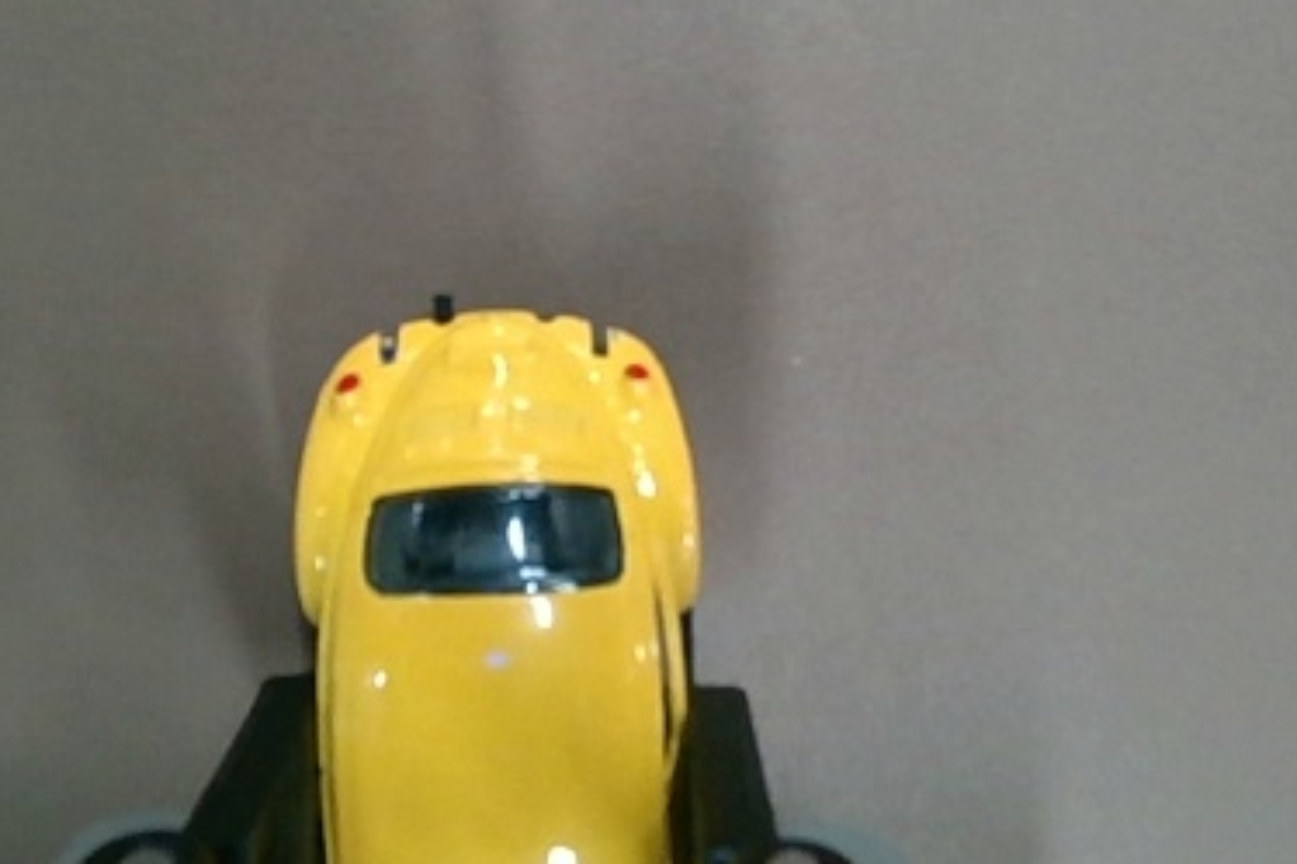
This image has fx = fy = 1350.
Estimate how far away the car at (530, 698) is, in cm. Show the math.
True size ~ 3.9 cm
Edge pixels: (321, 701), (689, 697)
Size in pixels = sqrt((689 - 321)**2 + (701 - 697)**2) = 368 px
Distance = focal length * true size / size in pixels = 1350 * 3.9 / 368 = 14.3 cm
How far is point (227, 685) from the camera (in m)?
0.17
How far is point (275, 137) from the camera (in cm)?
16.8
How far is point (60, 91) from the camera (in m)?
0.17
